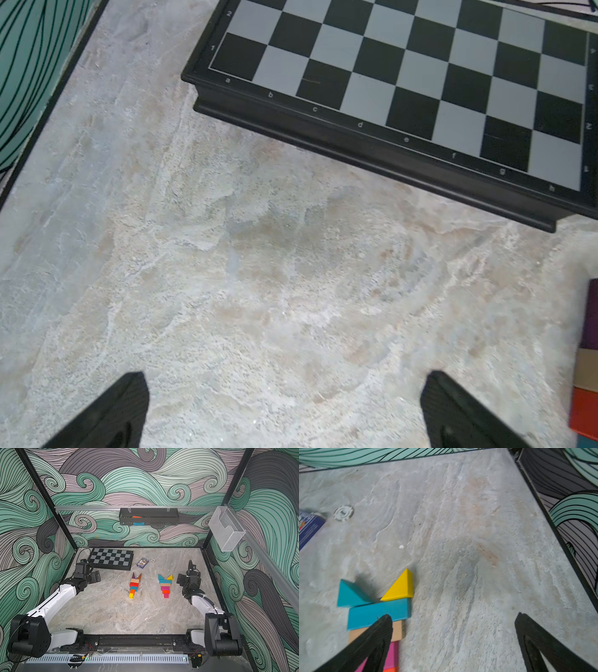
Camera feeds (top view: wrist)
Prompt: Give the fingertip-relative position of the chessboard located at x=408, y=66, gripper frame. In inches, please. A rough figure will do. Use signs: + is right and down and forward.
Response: (4, -4, 9)

